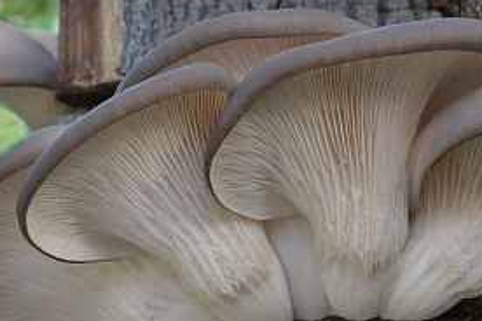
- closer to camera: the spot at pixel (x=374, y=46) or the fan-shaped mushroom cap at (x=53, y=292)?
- The nearer one is the spot at pixel (x=374, y=46).
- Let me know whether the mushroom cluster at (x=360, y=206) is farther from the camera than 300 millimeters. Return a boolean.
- True
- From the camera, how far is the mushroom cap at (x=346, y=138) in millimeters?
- About 487 millimeters.
